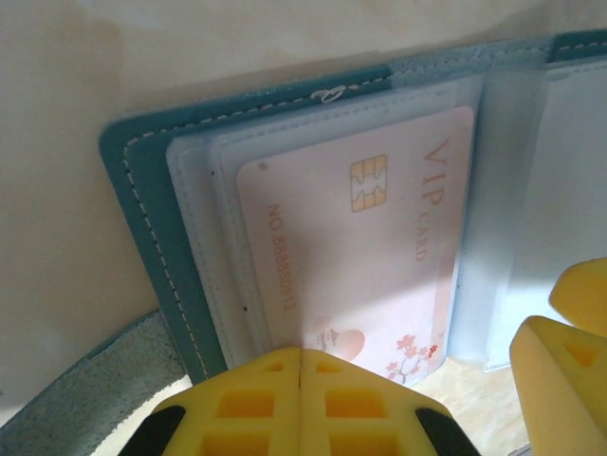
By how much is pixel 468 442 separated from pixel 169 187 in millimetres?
64

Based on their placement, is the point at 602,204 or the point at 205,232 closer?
the point at 205,232

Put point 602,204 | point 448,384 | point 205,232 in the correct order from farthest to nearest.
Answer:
1. point 448,384
2. point 602,204
3. point 205,232

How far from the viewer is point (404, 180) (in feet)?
0.268

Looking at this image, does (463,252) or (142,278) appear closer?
(142,278)

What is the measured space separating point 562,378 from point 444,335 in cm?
5.0

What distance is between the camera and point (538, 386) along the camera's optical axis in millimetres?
77

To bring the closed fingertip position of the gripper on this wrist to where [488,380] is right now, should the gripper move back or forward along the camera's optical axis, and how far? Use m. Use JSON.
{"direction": "forward", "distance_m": 0.077}

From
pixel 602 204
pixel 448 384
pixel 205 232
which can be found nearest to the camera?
pixel 205 232

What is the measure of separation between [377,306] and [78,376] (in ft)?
0.230

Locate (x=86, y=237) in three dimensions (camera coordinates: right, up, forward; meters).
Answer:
(-0.040, -0.001, 0.070)

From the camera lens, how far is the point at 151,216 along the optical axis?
68 millimetres

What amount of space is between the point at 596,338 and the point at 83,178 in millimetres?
102

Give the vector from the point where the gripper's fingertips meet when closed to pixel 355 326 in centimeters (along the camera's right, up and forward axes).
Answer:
(1.4, 1.0, 0.3)

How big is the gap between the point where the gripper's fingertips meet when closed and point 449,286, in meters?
0.048

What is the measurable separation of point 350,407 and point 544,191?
0.225 feet

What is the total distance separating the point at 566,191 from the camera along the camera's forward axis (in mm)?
91

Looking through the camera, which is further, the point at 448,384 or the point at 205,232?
the point at 448,384

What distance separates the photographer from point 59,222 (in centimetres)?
6.7

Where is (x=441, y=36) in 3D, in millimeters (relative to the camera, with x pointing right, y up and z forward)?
(32, 43, 82)

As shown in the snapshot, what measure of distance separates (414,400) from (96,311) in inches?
2.57

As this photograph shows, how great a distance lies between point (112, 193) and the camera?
68 millimetres

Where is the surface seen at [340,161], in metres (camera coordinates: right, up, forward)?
(0.009, 0.014, 0.073)

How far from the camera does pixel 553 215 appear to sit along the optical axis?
9.4 centimetres

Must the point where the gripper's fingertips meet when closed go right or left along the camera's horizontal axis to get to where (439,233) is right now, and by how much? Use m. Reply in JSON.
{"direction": "right", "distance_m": 0.035}

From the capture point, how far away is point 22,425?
0.243 feet

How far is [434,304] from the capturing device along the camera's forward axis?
0.352ft
